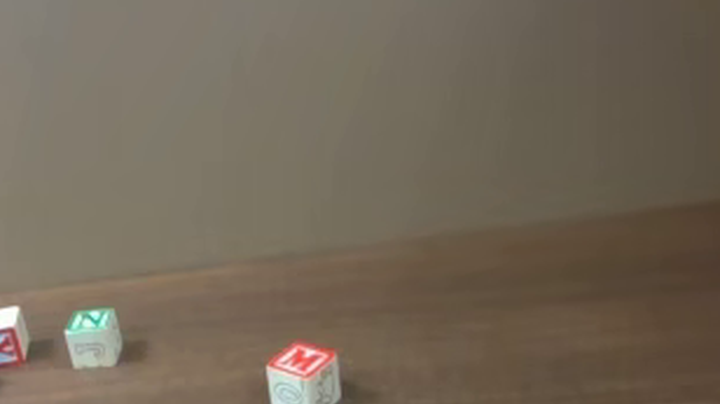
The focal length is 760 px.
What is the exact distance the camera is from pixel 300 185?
61.6cm

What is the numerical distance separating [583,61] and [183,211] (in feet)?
1.06

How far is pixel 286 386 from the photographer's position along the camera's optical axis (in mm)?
418

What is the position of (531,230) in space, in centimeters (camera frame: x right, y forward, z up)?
(13.4, 64.8, -2.5)

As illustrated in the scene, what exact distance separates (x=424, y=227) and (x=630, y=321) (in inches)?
7.49

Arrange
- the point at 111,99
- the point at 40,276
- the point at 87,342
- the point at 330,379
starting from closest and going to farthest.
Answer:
1. the point at 330,379
2. the point at 87,342
3. the point at 111,99
4. the point at 40,276

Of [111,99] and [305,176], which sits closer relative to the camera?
[111,99]

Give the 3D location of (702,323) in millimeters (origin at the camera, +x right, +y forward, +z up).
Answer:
(202, 496, -75)

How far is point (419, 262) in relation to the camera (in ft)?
1.98

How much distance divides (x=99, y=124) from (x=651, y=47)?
1.368ft

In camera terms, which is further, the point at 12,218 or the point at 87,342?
the point at 12,218

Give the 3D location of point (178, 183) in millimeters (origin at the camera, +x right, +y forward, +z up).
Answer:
(-145, 598, 15)

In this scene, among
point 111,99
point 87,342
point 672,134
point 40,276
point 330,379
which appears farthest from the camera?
point 672,134

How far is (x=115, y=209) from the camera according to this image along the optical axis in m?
0.60

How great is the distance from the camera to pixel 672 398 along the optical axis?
1.394 ft

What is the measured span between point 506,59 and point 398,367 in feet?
0.86

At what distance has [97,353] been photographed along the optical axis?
48.0cm

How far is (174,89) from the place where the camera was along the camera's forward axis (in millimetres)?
574

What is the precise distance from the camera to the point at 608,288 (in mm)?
544

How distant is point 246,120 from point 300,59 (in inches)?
2.39

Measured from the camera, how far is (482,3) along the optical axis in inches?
23.27

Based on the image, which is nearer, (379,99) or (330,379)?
(330,379)

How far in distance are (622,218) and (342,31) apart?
0.889 feet
